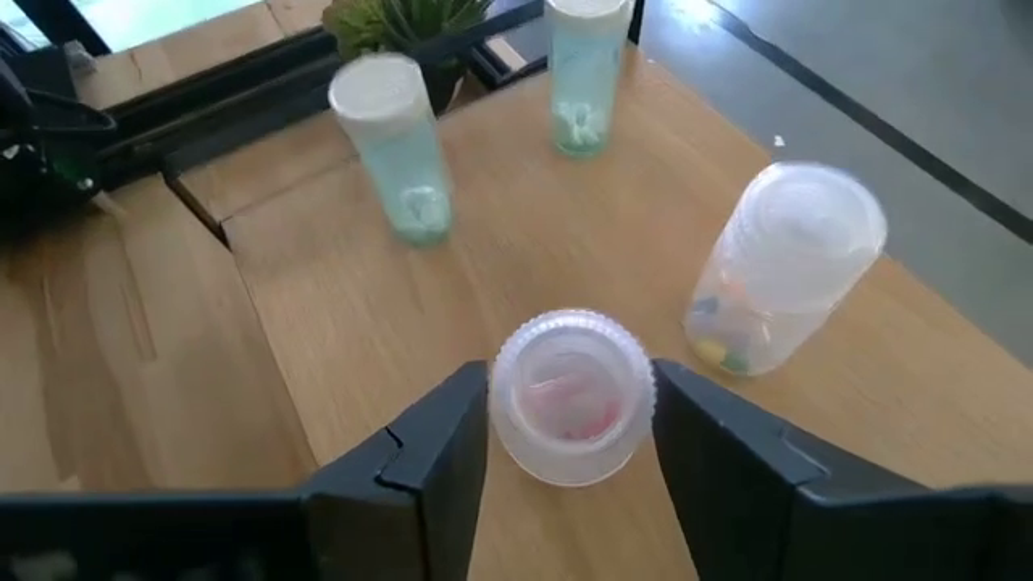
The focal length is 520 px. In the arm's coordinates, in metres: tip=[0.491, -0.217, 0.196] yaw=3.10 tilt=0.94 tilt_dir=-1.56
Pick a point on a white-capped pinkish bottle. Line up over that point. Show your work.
White-capped pinkish bottle: at (568, 396)
Where the gripper would land: (578, 379)
Gap right in the image ≈ -0.002 m
Gap up in the image ≈ -0.007 m
Image right, in the arm's axes = (cos(yaw), sin(yaw)) = (cos(3.10), sin(3.10)) = (-0.999, 0.042)
Image up, in the arm's axes = (-sin(yaw), cos(yaw)) = (-0.042, -0.999)
Move = gap right × image right + gap up × image up = -0.002 × (-0.999, 0.042) + (-0.007) × (-0.042, -0.999) = (0.002, 0.007) m
Goal = tip + move = (0.491, -0.217) + (0.002, 0.007) = (0.493, -0.210) m
Distance to move = √(0.002² + 0.007²) = 0.007 m
Lined up to begin with (within 0.02 m)? 0.007 < 0.02, so yes
